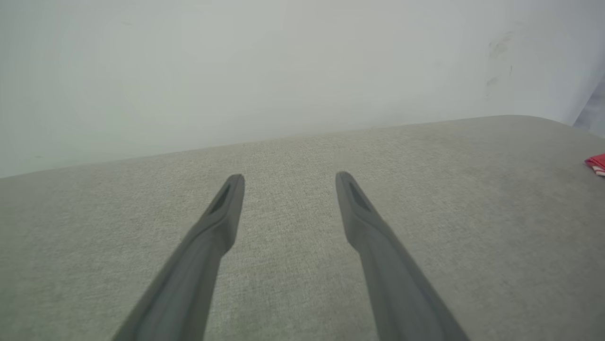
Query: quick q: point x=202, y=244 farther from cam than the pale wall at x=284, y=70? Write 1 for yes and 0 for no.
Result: 0
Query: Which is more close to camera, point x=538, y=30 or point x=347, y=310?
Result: point x=347, y=310
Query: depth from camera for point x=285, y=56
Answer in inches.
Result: 19 in
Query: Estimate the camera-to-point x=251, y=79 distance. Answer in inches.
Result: 19 in
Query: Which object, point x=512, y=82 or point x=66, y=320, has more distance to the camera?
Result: point x=512, y=82
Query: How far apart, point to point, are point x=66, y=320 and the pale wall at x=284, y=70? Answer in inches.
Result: 19 in
